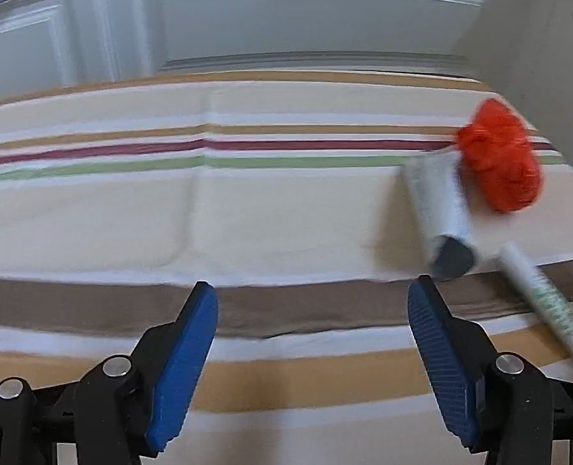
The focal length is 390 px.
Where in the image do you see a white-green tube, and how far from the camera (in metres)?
(545, 299), 0.166 metres

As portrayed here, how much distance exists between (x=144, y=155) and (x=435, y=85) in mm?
284

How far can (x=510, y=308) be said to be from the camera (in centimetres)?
17.8

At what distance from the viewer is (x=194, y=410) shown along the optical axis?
14.6 cm

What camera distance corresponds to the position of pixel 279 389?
0.155 meters

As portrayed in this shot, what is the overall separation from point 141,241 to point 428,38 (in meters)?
0.672

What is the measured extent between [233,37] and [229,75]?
12.14 inches

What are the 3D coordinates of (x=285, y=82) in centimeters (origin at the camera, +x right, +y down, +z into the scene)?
(-0.2, -13.8, 34.0)

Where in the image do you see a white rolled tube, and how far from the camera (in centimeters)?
[437, 209], 19.0 centimeters

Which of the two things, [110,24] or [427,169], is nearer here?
[427,169]

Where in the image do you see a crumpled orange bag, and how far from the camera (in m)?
(497, 162), 0.207 m

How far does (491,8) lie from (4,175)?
0.818 m

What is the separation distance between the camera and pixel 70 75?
0.574 meters

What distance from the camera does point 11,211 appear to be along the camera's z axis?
0.710 feet

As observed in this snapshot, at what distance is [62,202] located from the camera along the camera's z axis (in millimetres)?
224

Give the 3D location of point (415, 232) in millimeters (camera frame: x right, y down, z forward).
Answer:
(74, 1, 216)

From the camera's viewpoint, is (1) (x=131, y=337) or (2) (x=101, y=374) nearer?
(2) (x=101, y=374)

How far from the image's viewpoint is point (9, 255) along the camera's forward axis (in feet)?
0.633

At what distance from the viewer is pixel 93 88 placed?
33.2 centimetres

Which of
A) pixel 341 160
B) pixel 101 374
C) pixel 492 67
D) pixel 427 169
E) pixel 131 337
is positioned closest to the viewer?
pixel 101 374
